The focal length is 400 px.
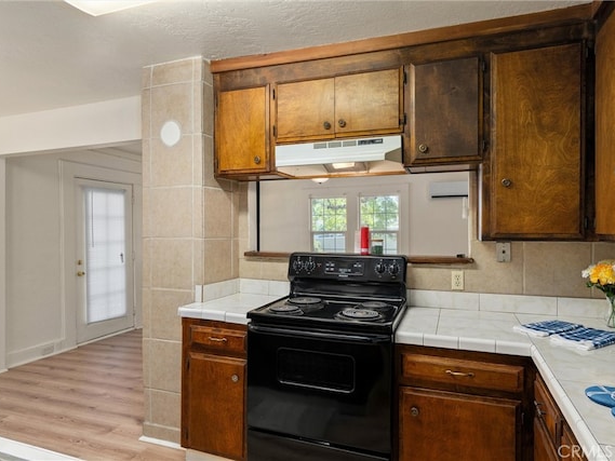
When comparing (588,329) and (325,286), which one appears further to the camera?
(325,286)

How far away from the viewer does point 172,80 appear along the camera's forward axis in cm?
250

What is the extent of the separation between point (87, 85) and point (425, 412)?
119 inches

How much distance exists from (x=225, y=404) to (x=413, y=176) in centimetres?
355

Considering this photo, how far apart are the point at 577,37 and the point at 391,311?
156cm

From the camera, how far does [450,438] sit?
169 cm

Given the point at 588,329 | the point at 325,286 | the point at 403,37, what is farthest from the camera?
the point at 325,286

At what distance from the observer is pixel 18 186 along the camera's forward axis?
4099 millimetres

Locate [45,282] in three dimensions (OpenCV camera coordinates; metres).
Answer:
(-2.86, 0.57, 4.38)

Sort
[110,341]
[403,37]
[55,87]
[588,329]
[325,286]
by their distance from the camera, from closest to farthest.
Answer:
1. [588,329]
2. [403,37]
3. [325,286]
4. [55,87]
5. [110,341]

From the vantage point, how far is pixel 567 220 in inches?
71.7

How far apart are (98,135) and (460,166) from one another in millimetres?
2821

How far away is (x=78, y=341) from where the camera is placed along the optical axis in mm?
4717

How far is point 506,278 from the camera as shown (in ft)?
7.20

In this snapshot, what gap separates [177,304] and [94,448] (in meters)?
1.05

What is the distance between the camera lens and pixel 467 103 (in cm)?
197

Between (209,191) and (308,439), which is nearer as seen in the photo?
(308,439)

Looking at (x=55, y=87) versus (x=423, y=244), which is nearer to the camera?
(x=55, y=87)

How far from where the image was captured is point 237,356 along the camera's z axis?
84.1 inches

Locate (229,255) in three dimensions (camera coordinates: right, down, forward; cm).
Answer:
(-53, 17, 271)

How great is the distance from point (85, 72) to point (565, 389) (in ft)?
10.1

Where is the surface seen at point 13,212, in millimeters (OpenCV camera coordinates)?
(-2973, -186, 4053)

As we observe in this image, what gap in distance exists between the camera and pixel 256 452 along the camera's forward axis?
6.60 feet
